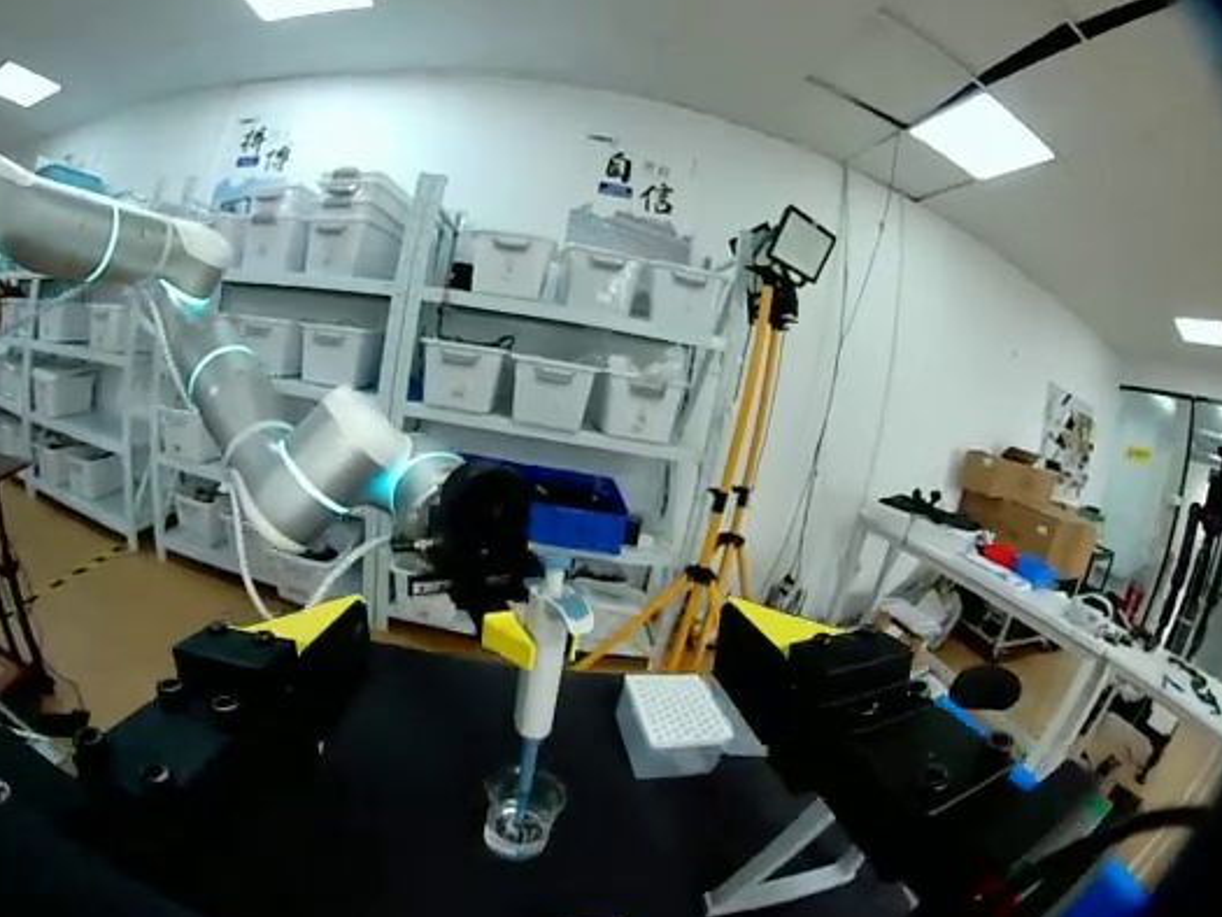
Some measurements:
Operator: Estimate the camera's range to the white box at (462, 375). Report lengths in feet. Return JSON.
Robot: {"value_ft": 5.4}
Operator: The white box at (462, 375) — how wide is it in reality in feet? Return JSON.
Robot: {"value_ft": 0.9}
